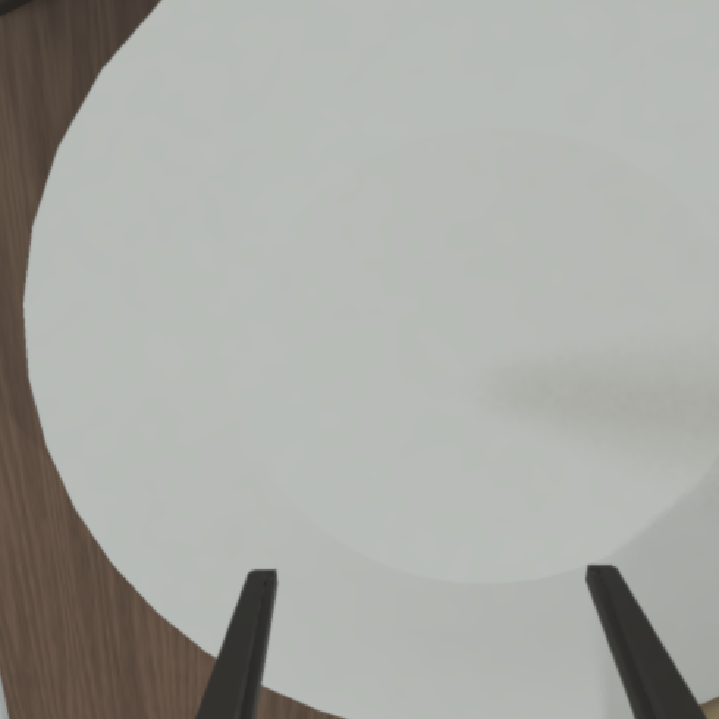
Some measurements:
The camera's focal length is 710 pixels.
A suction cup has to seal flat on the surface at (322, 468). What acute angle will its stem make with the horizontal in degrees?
Roughly 90°.
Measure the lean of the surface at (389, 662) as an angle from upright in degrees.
Roughly 70°.
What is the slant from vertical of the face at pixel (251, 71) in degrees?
Roughly 70°.
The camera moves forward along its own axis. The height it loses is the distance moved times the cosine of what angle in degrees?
Roughly 25°.
